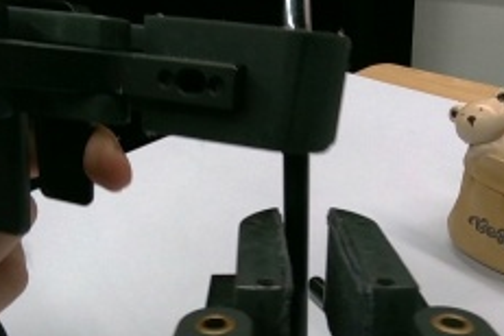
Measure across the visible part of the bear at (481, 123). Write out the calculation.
True size ≈ 2.9 cm
Edge pixels: (480, 102), (483, 156)
Size in pixels = sqrt((483 - 480)^2 + (156 - 102)^2) = 54 px
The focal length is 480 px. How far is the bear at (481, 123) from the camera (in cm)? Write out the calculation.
Distance = focal length * true size / size in pixels = 480 * 2.9 / 54 = 25.8 cm
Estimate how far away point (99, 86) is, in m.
0.093
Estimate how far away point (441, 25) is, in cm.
153.9
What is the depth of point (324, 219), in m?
0.365
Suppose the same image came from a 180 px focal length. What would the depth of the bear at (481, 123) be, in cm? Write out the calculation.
Distance = focal length * true size / size in pixels = 180 * 2.9 / 54 = 9.7 cm
